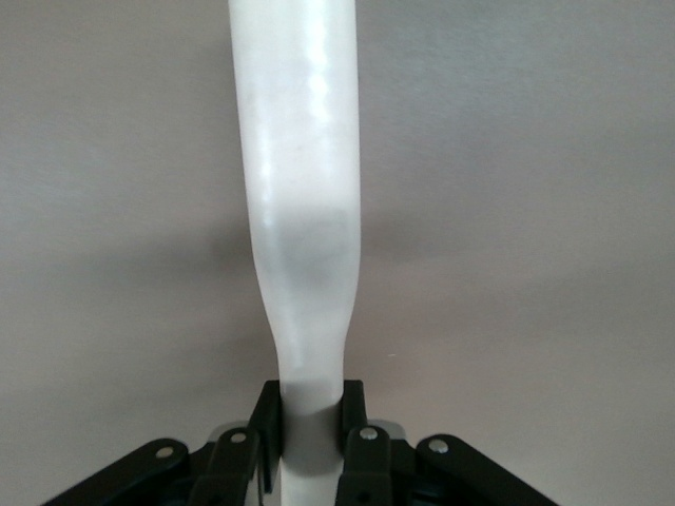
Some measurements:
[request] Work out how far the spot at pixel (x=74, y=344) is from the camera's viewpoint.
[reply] 9.8 inches.
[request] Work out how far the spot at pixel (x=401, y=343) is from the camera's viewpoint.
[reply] 9.6 inches.
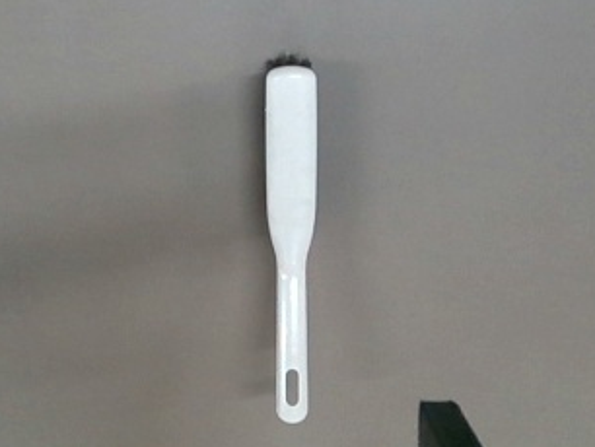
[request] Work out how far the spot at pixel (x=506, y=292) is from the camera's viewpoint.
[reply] 26.7 inches.
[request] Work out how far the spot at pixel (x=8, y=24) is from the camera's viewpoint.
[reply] 22.6 inches.
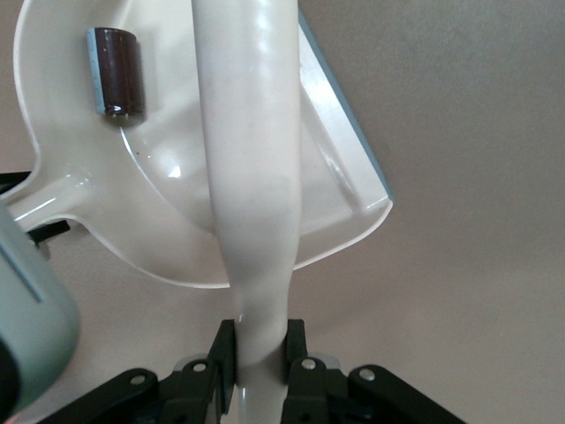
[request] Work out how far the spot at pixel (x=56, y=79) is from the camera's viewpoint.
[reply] 8.6 inches.
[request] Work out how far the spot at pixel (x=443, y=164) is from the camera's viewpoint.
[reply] 8.7 inches.
